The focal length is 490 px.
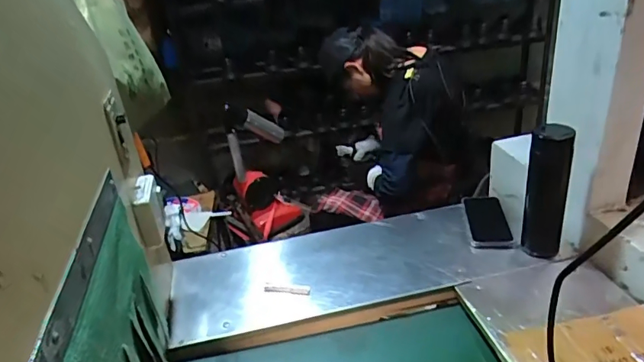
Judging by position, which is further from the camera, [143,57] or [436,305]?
[143,57]

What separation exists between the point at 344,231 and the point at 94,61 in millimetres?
574

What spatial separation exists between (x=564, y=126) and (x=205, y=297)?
687 millimetres

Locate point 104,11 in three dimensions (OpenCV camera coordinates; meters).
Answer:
(-0.393, -0.306, 0.884)

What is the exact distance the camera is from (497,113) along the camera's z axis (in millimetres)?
2376

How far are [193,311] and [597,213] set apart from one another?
2.382 ft

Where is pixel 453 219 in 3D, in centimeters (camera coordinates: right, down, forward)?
(27.0, 7.9, 100.4)

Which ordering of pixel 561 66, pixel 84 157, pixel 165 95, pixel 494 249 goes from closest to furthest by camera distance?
1. pixel 84 157
2. pixel 561 66
3. pixel 494 249
4. pixel 165 95

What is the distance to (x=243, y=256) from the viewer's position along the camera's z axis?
3.262 ft

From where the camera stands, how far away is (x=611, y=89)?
0.752 meters

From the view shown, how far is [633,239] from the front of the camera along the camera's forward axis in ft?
2.572

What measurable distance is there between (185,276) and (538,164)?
66.2cm

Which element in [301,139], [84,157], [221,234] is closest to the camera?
[84,157]

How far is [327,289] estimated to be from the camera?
864 millimetres

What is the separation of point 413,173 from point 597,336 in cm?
83.6

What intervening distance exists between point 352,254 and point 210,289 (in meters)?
0.274

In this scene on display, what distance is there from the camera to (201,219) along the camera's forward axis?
66.01 inches

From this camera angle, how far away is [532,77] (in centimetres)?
246.9

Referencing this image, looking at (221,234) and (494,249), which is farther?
(221,234)

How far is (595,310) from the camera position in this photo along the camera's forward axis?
0.805 meters

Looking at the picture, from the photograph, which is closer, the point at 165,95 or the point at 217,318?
the point at 217,318

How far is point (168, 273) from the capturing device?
0.943 meters

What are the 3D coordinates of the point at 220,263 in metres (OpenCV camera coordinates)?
(-0.203, 0.166, 0.983)
